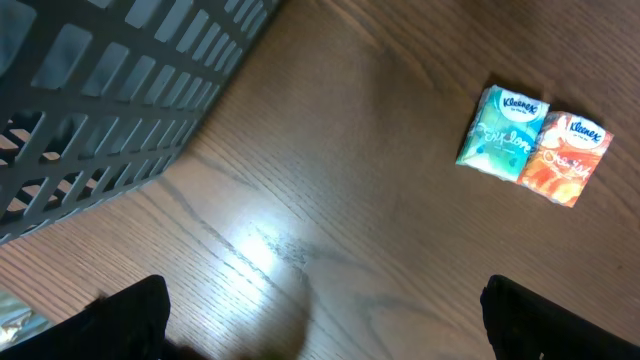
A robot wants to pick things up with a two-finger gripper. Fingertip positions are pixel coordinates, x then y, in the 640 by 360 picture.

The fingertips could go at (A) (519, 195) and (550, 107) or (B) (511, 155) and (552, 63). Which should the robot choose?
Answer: A

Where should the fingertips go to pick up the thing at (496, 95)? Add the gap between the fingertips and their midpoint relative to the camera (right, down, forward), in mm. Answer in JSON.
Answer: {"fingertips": [[509, 193], [551, 105]], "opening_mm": 89, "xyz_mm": [196, -29, 304]}

